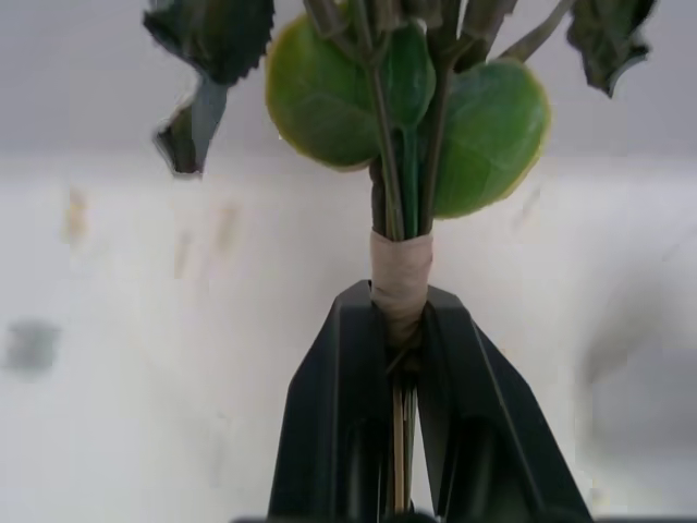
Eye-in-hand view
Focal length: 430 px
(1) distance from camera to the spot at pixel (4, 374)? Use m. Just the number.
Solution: 0.198
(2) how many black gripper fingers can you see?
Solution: two fingers
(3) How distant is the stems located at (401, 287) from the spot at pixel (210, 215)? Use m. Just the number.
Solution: 0.187
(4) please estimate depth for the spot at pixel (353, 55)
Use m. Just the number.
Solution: 0.067
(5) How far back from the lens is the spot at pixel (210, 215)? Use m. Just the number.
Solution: 0.240
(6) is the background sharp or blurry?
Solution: It's blurry, with only soft smudges visible on the pale surface.
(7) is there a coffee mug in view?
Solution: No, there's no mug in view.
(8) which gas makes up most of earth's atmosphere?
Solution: nitrogen
